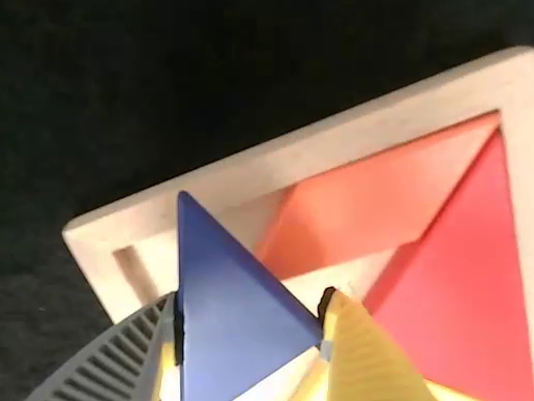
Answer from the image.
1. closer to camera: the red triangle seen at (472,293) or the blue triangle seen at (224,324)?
The blue triangle is nearer.
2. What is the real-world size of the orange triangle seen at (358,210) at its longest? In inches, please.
It's 2.1 inches long.
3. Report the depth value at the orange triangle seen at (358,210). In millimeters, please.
Looks like 120 millimeters.
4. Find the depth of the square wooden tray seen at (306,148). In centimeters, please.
I'd estimate 11.2 centimeters.
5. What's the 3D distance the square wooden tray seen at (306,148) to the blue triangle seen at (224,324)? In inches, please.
approx 1.8 inches
